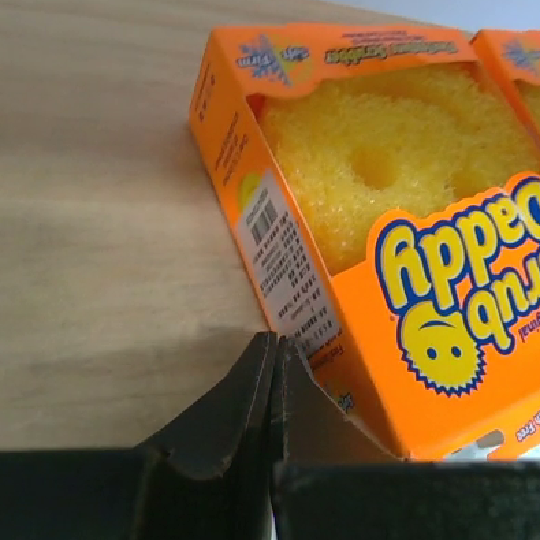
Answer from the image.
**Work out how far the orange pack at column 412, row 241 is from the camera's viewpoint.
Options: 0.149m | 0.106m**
0.149m

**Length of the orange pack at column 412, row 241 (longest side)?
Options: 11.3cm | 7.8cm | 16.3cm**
16.3cm

